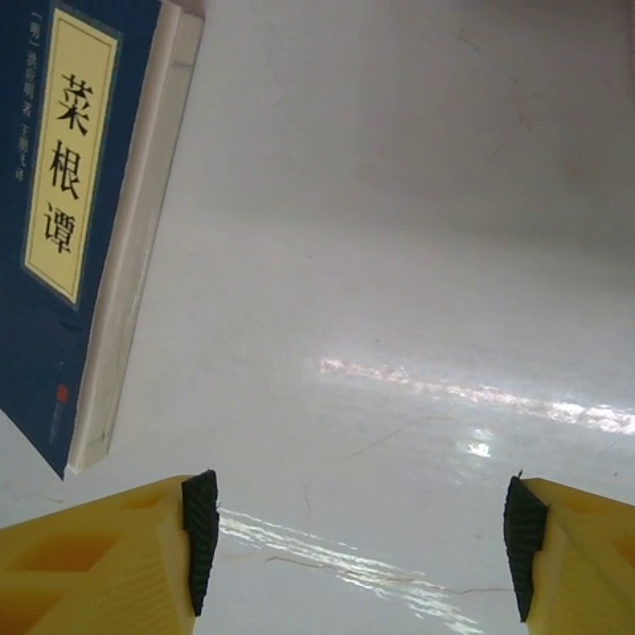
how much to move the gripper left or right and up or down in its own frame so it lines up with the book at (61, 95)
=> 9.8 centimetres to the left and 6.2 centimetres up
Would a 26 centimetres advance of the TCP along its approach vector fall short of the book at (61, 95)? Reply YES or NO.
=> NO
